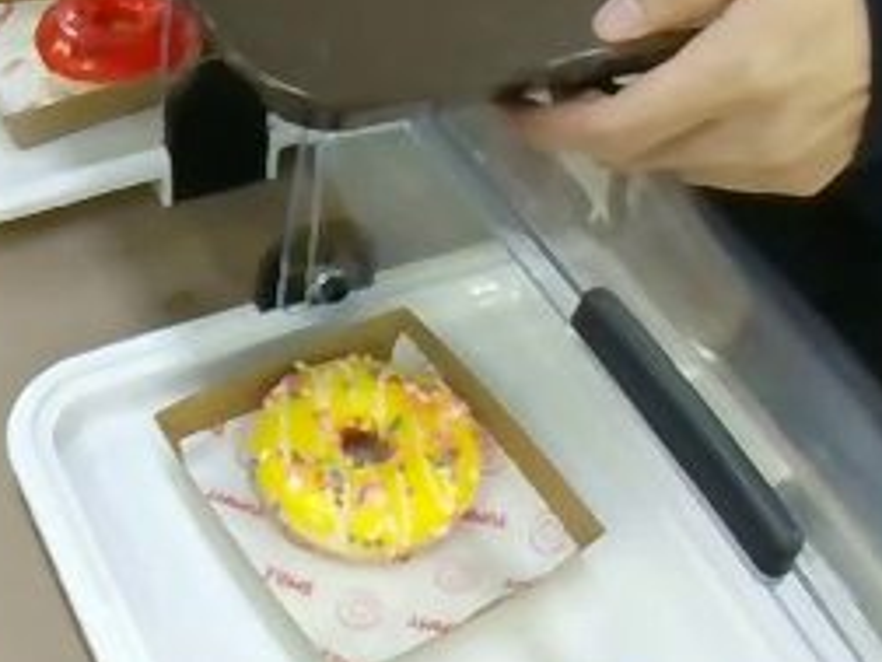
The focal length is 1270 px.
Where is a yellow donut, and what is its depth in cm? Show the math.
Pixel: (365, 450)
Endpoints: (255, 423), (474, 496)
Span in pixels = sqrt((474 - 255)^2 + (496 - 423)^2) = 231 px
Physical span ≈ 9.4 cm
Distance = focal length * physical span / span in pixels = 1270 * 9.4 / 231 = 51.7 cm
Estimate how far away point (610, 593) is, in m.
0.51
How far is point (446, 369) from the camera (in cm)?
54.4
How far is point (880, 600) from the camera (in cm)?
49.3
